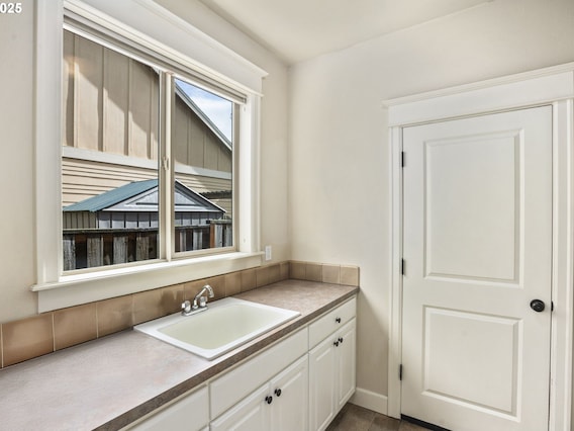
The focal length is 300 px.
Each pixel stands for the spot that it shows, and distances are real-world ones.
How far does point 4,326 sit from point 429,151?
7.59 feet

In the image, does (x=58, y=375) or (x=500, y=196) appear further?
(x=500, y=196)

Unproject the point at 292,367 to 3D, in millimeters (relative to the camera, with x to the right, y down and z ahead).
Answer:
(32, 791, 1562)

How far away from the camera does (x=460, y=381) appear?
1.88m

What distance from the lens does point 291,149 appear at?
263cm

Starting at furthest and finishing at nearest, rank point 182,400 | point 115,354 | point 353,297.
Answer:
point 353,297 → point 115,354 → point 182,400

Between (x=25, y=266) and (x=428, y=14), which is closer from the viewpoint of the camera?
(x=25, y=266)

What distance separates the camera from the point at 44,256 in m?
1.24

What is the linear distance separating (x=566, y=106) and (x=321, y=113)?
1.53 meters

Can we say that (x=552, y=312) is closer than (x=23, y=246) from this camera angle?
No

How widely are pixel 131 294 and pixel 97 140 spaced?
2.58 feet

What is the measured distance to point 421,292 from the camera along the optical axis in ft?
6.61

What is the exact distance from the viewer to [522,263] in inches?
66.7

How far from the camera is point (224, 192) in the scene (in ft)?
7.38

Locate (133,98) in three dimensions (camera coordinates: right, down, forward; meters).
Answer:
(-0.84, -0.64, 1.69)

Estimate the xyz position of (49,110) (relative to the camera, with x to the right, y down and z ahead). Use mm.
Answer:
(-955, -421, 1250)

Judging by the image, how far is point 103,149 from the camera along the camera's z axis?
5.13 feet

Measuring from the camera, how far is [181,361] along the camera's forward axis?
1.15m

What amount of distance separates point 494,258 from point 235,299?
5.33ft

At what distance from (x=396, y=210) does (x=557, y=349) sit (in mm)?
1162

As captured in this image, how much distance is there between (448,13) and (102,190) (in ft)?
7.62

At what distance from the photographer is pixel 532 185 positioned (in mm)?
1661

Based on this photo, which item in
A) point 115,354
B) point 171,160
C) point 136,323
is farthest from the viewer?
point 171,160
